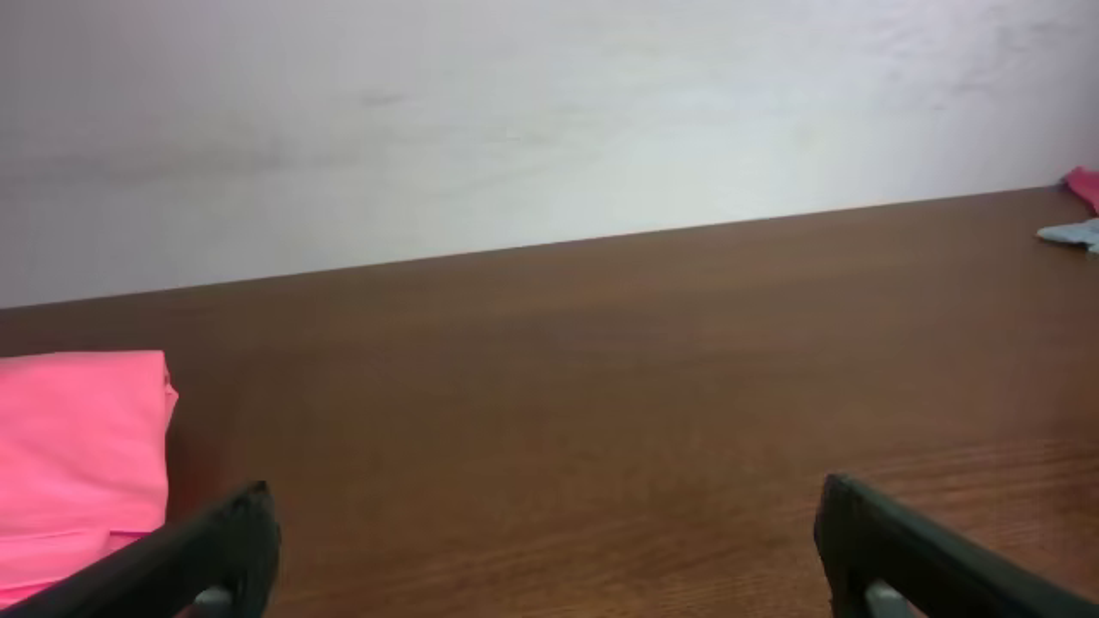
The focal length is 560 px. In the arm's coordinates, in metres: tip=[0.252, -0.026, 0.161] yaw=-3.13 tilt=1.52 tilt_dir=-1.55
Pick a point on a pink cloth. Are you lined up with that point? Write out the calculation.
Pink cloth: pixel (86, 402)
Going straight down, the gripper lands: below the picture
Gap right in the picture ≈ -0.277 m
Gap up in the picture ≈ 0.186 m
Picture right, in the arm's axes = (cos(yaw), sin(yaw)) = (cos(-3.13), sin(-3.13)) = (-1.000, -0.012)
Picture up, in the arm's axes = (-sin(yaw), cos(yaw)) = (0.012, -1.000)
Move = gap right × picture right + gap up × picture up = -0.277 × (-1.000, -0.012) + 0.186 × (0.012, -1.000) = (0.279, -0.183) m
Target = tip + move = (0.252, -0.026) + (0.279, -0.183) = (0.531, -0.209) m
Distance to move = √(0.279² + (-0.183)²) = 0.334 m
Lined up (within 0.02 m)? 0.334 ≥ 0.02, so no
